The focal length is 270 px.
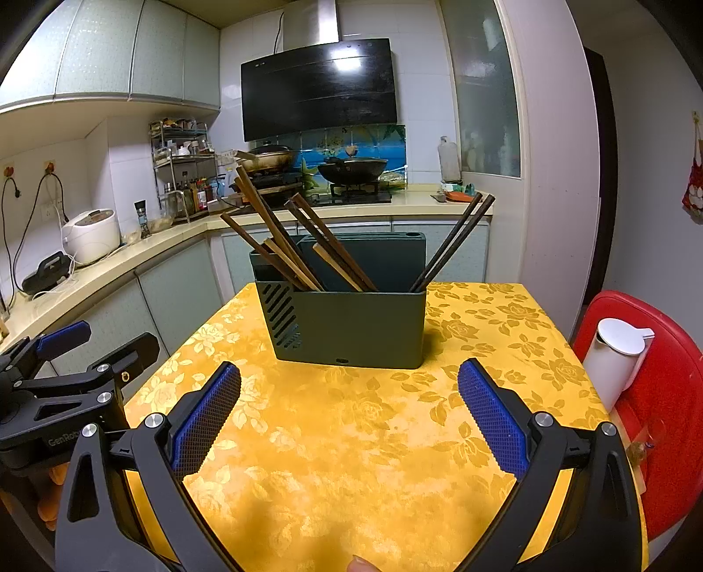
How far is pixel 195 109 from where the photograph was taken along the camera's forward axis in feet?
3.659

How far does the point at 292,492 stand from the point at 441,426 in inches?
6.57

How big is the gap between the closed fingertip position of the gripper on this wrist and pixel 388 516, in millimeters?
164

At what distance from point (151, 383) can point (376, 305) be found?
1.205ft

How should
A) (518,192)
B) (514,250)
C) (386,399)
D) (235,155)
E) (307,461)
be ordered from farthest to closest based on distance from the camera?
(235,155) > (514,250) > (518,192) > (386,399) > (307,461)

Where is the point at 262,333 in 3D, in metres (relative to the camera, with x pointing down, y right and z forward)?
(0.077, -0.150, 0.448)

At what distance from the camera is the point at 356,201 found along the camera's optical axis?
3.534 feet

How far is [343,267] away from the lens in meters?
0.289

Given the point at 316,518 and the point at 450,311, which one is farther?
the point at 450,311

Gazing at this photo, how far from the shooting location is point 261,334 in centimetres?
44.5

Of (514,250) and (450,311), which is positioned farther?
(514,250)

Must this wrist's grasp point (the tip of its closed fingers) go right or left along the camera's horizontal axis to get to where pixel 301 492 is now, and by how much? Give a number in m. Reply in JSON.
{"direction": "left", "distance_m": 0.045}

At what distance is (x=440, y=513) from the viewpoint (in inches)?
6.35

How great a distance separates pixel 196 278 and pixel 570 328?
1.532 meters

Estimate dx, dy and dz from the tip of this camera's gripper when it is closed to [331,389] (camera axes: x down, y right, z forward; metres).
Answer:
(0.088, -0.023, 0.193)

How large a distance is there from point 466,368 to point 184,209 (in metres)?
1.429

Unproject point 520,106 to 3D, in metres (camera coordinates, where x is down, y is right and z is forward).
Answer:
(-0.506, 0.476, 0.506)

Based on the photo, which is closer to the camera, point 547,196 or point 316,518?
point 316,518

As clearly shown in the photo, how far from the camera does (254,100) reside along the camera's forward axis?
1172mm

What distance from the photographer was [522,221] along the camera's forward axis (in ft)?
2.146

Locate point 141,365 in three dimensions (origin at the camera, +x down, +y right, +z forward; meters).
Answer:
(0.041, -0.109, 0.108)

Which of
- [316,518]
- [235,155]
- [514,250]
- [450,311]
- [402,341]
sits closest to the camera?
[316,518]

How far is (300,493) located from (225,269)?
1139 mm

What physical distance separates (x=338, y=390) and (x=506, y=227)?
0.777 m

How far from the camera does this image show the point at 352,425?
0.269 metres

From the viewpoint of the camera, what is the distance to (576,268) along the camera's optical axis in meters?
0.661

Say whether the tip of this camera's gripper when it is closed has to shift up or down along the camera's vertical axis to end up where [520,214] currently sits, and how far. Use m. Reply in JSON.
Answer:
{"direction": "up", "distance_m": 0.255}
